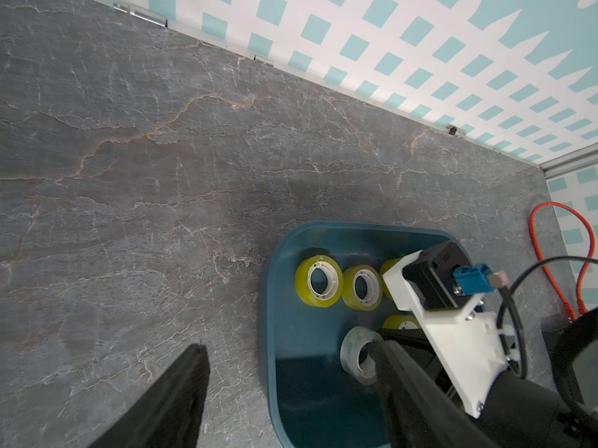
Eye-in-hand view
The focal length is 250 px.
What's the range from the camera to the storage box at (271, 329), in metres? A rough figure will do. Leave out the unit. 0.18
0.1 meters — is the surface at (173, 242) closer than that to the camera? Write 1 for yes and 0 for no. 0
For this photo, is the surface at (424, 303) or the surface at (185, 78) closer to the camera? surface at (424, 303)
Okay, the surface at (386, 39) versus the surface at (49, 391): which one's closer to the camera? surface at (49, 391)
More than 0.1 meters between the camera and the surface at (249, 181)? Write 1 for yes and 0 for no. 1
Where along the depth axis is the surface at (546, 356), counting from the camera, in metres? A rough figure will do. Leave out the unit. 0.43
